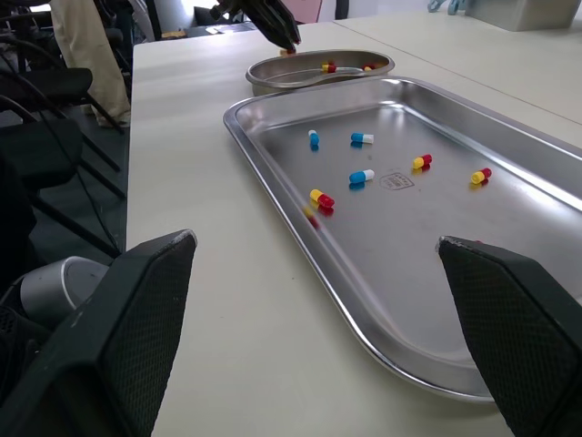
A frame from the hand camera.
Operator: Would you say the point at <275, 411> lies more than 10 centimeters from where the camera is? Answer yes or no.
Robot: yes
